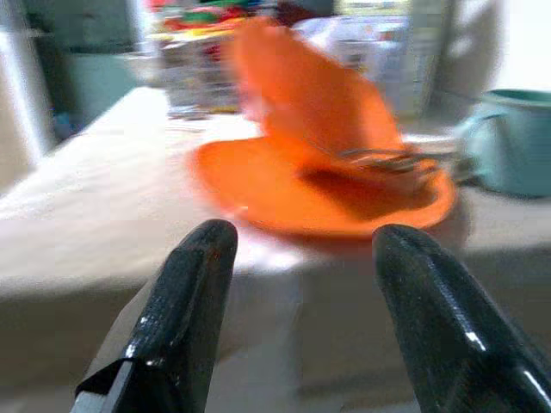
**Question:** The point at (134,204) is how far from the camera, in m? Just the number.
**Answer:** 0.271

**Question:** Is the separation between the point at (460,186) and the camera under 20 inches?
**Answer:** yes

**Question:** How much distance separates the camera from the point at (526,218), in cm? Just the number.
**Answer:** 28.4

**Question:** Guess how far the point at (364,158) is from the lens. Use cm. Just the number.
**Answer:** 32.9

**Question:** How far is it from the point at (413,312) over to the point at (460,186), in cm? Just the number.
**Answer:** 29.7

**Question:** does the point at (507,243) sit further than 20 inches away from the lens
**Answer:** no

